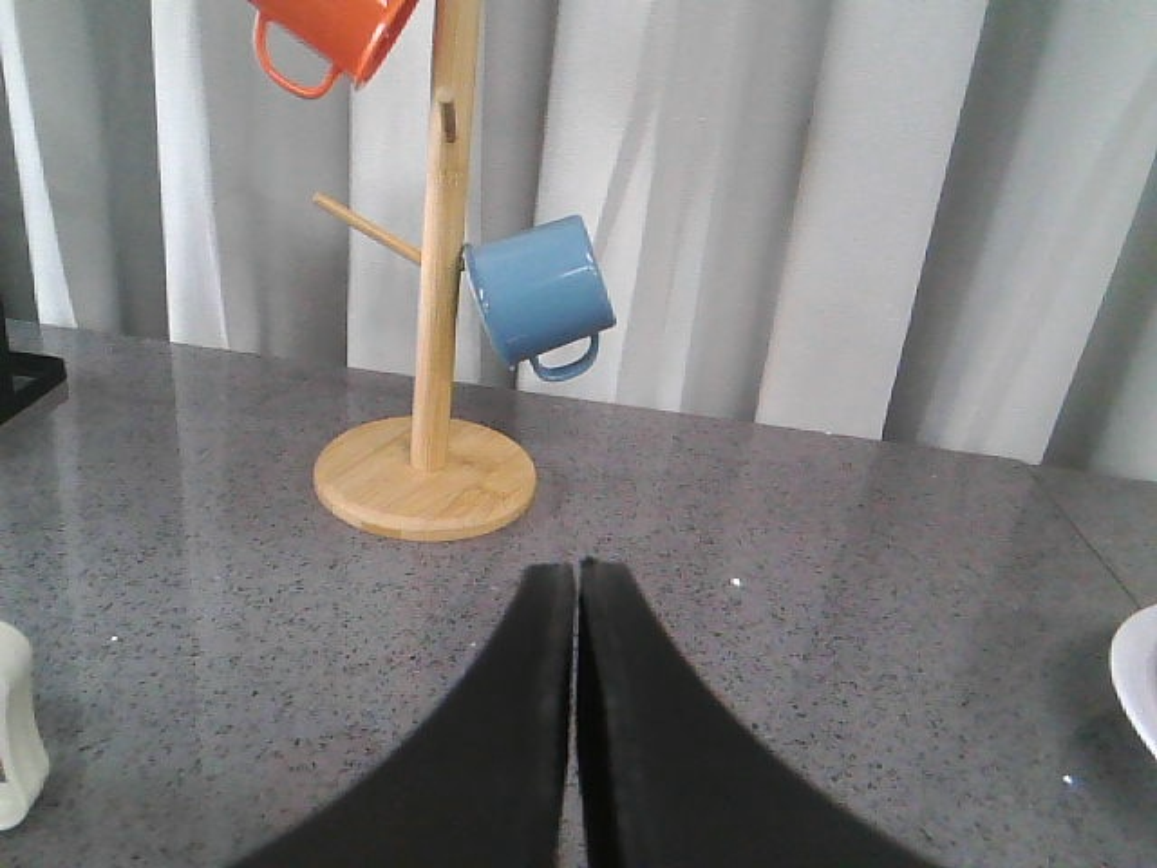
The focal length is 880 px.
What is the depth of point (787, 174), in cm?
61.1
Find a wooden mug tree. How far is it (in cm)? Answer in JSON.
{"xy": [427, 474], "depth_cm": 52.6}
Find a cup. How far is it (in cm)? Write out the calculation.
Pixel: (536, 281)
Edge pixels: (482, 323), (603, 284)
Apparent span = √((603 − 482)² + (323 − 284)²) = 127 px
Real span ≈ 6.7 cm
Depth = focal length × real span / apparent span = 880 × 6.7 / 127 = 46.4 cm
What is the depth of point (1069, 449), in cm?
69.4
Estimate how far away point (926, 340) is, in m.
0.657
